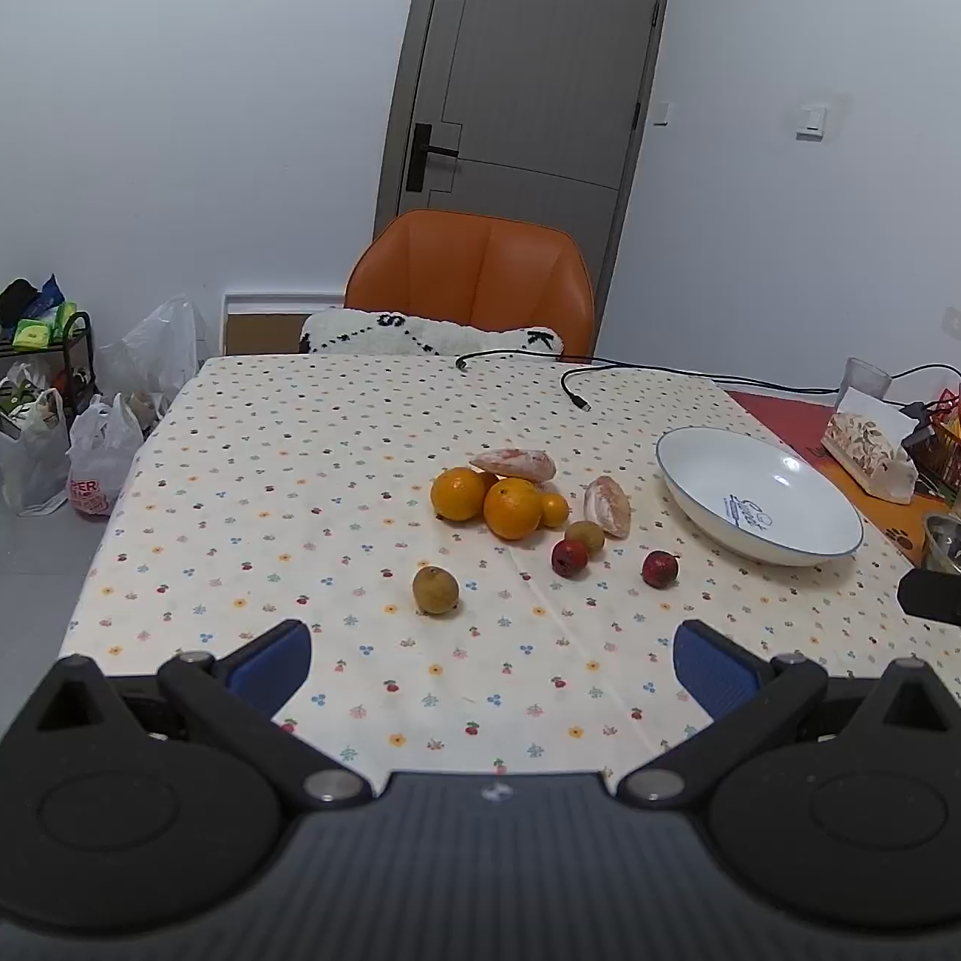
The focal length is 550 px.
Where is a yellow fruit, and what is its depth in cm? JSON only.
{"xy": [457, 491], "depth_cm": 37.4}
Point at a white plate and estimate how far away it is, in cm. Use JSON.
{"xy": [753, 495], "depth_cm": 49.2}
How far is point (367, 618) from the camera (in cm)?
30.1
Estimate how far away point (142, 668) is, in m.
0.232
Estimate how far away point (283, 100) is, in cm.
128.8
